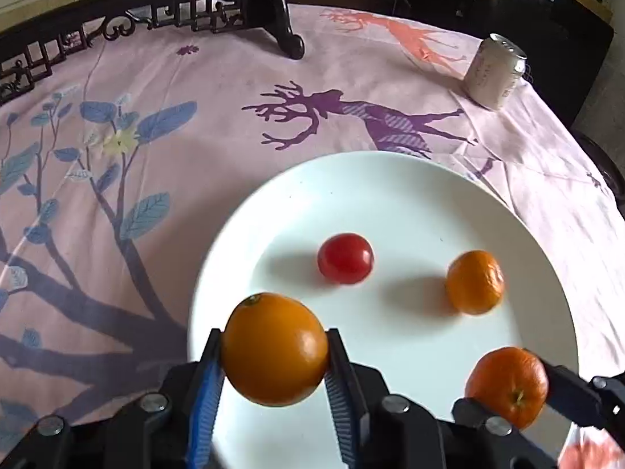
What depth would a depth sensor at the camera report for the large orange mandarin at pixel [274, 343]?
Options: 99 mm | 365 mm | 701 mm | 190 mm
99 mm
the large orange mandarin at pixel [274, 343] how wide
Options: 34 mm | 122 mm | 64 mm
34 mm
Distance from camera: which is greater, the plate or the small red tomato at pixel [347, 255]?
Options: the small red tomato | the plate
the plate
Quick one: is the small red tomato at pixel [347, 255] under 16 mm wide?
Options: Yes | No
No
